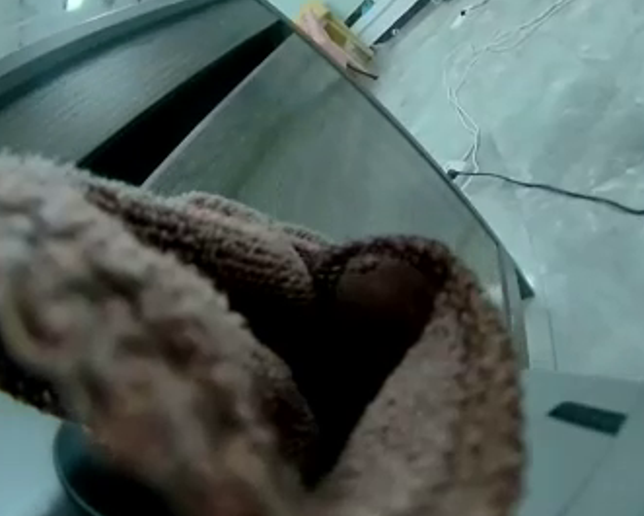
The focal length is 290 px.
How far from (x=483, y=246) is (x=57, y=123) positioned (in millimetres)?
506

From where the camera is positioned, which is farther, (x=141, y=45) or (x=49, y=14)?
(x=49, y=14)

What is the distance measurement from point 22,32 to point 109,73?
3.137 meters

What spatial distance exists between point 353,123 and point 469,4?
2.244 m

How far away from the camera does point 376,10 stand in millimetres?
2429

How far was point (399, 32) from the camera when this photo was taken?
8.231 ft

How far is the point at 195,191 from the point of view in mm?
137

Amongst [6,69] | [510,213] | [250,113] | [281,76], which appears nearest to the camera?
[6,69]

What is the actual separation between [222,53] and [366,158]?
162mm

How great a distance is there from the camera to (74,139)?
9.1 cm

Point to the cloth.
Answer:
(193, 318)

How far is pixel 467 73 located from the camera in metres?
1.204

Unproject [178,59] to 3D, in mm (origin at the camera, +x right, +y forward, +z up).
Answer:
(-89, 143, 125)

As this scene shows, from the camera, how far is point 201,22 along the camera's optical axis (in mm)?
169

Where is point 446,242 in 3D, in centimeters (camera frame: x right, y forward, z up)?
(14.2, 33.8, 1.4)

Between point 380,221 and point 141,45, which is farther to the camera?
point 380,221

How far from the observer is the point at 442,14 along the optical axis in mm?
1839

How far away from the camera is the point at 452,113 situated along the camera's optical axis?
1152 mm
